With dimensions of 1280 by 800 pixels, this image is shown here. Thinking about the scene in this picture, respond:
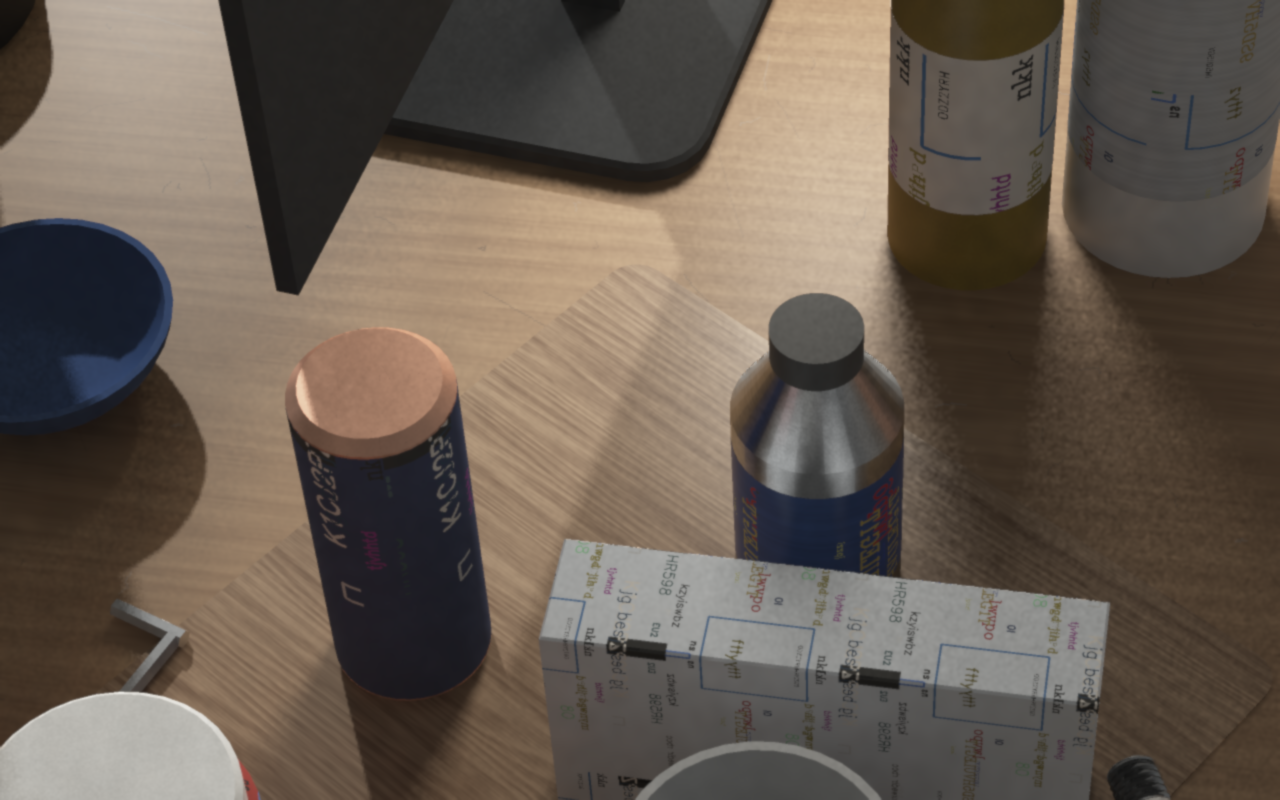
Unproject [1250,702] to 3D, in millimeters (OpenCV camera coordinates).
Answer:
(200, 99, 1019)

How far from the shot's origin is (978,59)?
1060 mm

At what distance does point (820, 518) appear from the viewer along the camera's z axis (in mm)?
997

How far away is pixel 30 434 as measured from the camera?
1102mm

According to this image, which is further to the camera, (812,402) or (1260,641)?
(1260,641)

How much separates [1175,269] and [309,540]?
1.090 ft

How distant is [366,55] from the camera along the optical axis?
104.7cm

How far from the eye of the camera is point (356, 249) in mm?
1176

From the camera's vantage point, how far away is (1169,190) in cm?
111.2

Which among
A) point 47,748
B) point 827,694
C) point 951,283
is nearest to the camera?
point 47,748

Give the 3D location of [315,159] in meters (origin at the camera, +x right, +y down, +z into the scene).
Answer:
(-0.106, -0.079, 1.020)

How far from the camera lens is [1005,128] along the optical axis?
1.086m

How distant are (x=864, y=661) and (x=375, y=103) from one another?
10.87 inches

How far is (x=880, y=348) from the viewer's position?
3.708 feet

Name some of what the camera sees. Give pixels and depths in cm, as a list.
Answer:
- can [391, 510]: 95.6 cm
- bottle [818, 446]: 97.8 cm

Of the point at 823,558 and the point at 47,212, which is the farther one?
the point at 47,212

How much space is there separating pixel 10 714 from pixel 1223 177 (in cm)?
46.4

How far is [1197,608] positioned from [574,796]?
221mm
